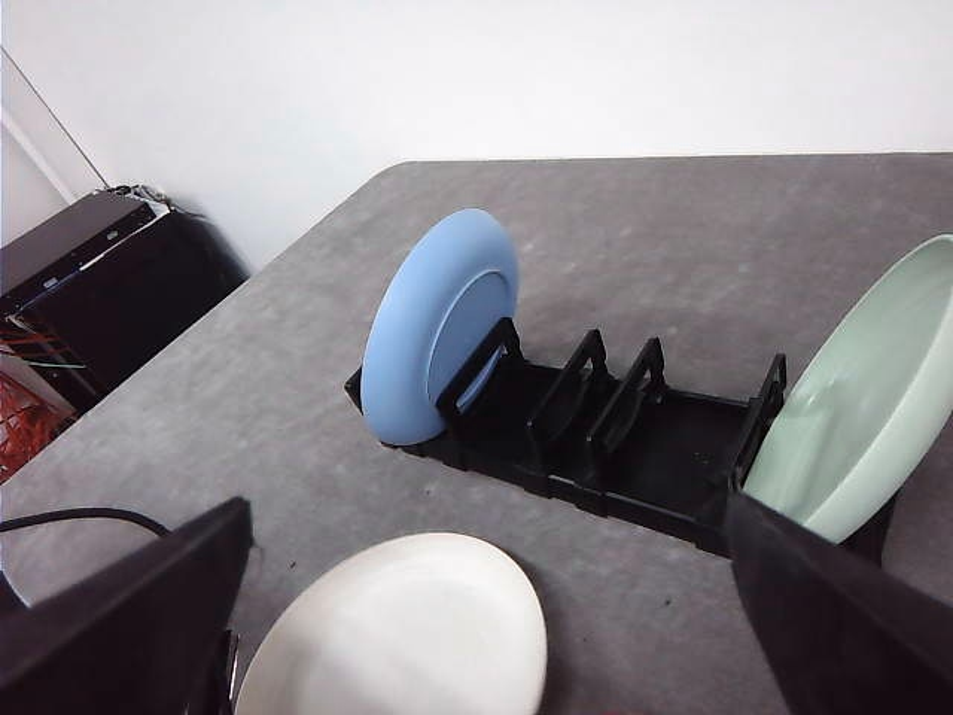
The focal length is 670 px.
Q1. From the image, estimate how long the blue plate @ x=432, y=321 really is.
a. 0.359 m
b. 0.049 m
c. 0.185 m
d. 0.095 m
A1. c.

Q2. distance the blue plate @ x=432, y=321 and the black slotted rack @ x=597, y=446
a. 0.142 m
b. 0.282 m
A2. a.

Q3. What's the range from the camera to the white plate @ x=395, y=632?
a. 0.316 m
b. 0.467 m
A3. b.

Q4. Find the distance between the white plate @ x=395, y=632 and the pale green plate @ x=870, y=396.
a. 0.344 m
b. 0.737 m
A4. a.

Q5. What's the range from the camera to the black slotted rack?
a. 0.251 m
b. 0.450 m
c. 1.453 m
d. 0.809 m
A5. b.

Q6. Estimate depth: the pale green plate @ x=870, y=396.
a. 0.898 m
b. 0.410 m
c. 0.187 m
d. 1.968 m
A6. b.

